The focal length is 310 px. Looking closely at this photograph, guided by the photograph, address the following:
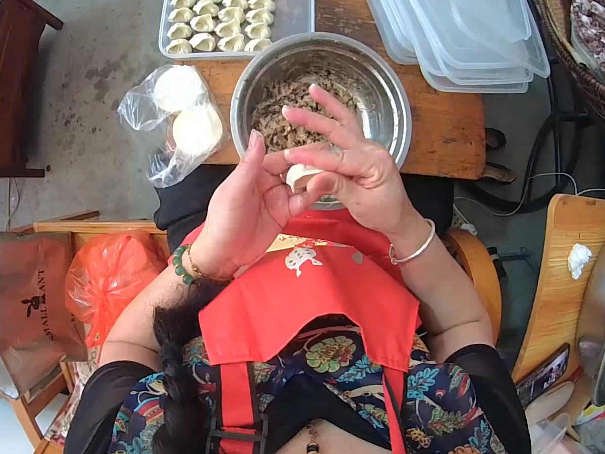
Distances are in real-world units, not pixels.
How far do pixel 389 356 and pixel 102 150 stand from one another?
1157mm

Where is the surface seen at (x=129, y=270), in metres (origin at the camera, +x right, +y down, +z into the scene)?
(-0.321, 0.084, 0.513)

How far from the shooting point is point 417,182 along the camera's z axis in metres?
0.529

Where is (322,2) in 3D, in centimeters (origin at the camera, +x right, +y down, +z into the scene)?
(5.0, -40.0, 45.2)

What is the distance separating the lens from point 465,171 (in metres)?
0.516

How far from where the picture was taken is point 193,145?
41.5cm

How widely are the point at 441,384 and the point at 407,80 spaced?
0.475m

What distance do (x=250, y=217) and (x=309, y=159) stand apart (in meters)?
0.076

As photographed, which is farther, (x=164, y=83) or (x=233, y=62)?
(x=233, y=62)

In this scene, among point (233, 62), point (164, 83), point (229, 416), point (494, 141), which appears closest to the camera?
point (229, 416)

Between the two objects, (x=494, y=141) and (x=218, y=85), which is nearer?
(x=218, y=85)

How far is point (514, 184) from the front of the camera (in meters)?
1.112

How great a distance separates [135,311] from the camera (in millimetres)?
319

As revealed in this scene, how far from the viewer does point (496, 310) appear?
1.662 ft

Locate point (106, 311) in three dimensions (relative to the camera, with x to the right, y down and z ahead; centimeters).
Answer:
(-36.5, 16.5, 48.7)

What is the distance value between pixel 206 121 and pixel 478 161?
1.604ft

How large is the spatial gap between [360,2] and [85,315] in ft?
2.635

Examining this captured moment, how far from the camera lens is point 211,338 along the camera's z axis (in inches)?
9.48

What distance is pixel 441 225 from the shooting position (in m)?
0.589

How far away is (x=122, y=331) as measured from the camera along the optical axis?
12.53 inches

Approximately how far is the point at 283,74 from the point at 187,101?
154 millimetres

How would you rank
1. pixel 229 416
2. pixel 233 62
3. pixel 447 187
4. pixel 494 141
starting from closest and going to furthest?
pixel 229 416 < pixel 233 62 < pixel 447 187 < pixel 494 141
